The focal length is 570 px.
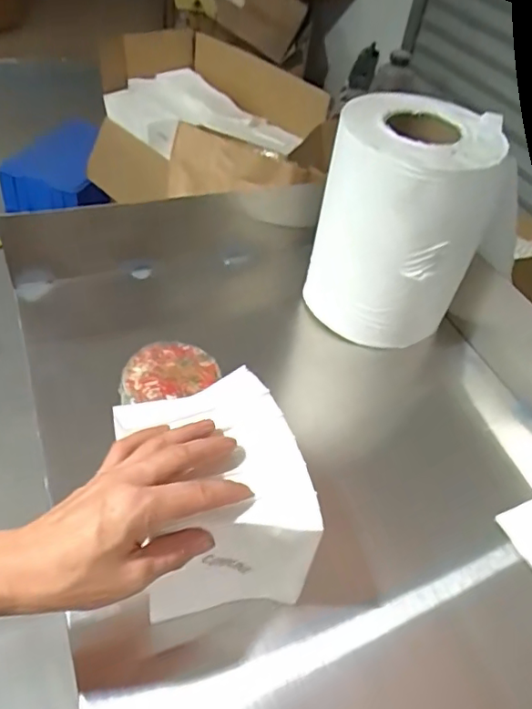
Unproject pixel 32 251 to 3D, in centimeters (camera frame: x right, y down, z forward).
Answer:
(-26.9, -11.8, 65.4)

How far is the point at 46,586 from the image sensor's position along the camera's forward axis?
306 mm

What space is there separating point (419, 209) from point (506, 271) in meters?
0.18

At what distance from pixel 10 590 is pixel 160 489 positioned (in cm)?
9.3

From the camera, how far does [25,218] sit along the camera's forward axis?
2.024ft

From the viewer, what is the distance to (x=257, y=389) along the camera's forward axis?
449mm

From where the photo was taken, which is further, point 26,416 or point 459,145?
point 26,416

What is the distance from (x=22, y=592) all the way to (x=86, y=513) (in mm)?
50

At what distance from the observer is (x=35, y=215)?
619 millimetres

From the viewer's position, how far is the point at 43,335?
2.486 ft

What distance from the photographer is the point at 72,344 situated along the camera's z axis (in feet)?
2.58

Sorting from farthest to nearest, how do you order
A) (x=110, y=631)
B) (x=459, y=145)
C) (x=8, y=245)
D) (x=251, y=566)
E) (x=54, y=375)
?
(x=54, y=375) → (x=8, y=245) → (x=459, y=145) → (x=110, y=631) → (x=251, y=566)

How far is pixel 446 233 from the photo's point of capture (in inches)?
22.09

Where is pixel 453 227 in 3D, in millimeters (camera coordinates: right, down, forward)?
(185, -125, 560)

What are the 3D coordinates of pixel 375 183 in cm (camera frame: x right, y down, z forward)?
(10.6, -16.6, 55.1)

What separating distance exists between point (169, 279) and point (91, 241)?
123 millimetres

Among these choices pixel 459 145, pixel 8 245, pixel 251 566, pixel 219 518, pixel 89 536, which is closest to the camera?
pixel 89 536

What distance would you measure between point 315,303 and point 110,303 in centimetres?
27.1

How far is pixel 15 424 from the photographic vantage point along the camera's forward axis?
1.55 metres

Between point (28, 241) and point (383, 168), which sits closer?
point (383, 168)

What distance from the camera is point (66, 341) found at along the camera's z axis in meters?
0.78

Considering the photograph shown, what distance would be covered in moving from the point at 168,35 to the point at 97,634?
251.3cm
